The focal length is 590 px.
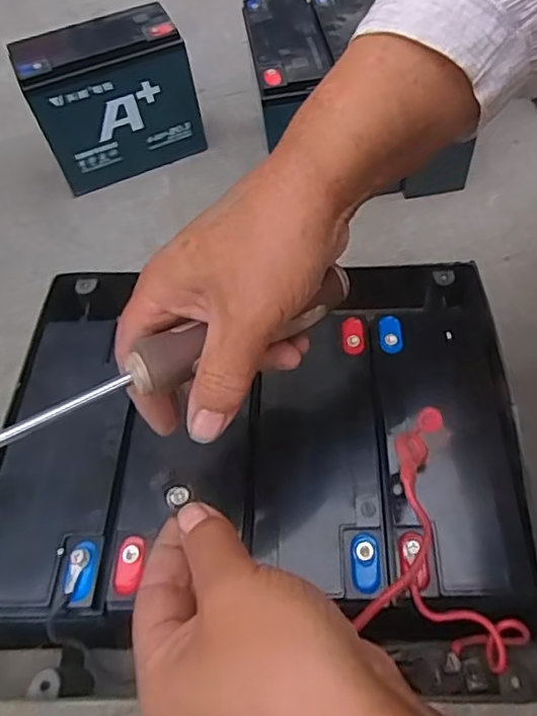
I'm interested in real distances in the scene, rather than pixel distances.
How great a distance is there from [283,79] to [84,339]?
1.124 ft

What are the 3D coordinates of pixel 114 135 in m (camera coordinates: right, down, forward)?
(-0.188, -0.289, 0.712)

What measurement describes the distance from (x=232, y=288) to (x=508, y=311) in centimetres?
46.8

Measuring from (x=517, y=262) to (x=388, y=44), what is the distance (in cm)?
47.5

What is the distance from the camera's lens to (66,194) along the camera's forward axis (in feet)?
2.54

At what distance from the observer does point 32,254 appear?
71.5 centimetres

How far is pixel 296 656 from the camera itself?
21.3 centimetres

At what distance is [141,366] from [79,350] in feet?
0.59

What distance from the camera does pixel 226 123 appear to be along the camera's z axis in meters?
0.82

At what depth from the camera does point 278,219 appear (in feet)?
0.77

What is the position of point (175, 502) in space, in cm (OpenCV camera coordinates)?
(-4.1, 6.1, 29.4)

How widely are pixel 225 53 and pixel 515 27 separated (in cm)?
79.9

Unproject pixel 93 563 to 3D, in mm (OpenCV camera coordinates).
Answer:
(-95, 107, 362)

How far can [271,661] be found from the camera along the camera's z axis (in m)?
0.21

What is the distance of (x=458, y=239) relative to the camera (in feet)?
2.23

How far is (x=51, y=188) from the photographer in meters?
0.78

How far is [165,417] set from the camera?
0.29 metres
